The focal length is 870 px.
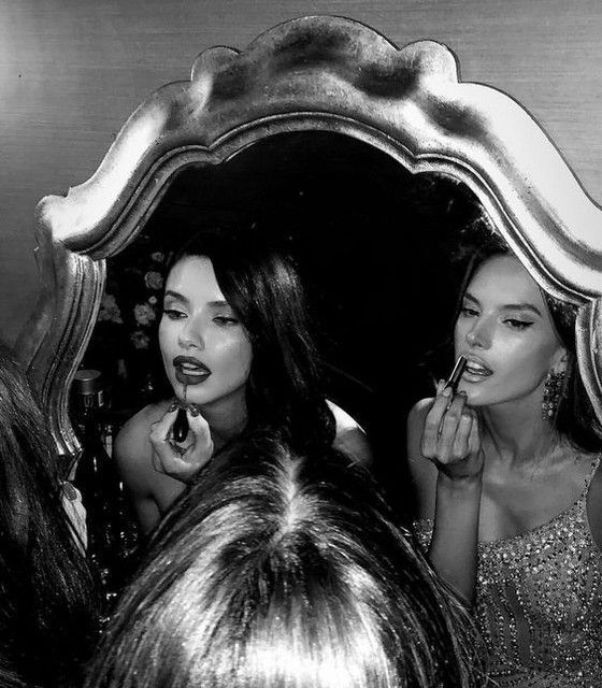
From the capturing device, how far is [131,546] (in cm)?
107

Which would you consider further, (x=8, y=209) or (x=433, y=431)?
(x=8, y=209)

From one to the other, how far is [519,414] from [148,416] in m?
0.43

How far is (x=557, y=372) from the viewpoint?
2.70ft

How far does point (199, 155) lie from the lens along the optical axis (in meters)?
0.93

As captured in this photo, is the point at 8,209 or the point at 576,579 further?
the point at 8,209

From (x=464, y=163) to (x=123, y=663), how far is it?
1.70ft

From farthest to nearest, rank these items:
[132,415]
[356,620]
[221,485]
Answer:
[132,415]
[221,485]
[356,620]

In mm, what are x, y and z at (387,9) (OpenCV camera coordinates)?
(83, -323, 835)

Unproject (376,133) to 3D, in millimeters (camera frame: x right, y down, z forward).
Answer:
(73, -204, 839)

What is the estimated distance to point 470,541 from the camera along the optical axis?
883mm

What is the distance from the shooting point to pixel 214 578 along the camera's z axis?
0.60 meters

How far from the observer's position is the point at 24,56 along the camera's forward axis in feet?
3.43

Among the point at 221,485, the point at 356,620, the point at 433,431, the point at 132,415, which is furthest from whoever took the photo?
the point at 132,415

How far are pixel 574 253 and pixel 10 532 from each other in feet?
2.26

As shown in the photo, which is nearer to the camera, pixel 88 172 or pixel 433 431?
pixel 433 431

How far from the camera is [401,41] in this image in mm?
835

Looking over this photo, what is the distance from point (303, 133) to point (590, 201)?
29 cm

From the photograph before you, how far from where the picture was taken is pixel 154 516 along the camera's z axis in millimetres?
1059

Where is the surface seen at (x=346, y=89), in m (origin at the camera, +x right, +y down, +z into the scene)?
(0.04, -0.25, 0.85)

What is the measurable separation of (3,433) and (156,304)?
0.78 ft

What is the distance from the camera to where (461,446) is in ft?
2.84

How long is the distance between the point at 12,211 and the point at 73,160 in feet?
0.40
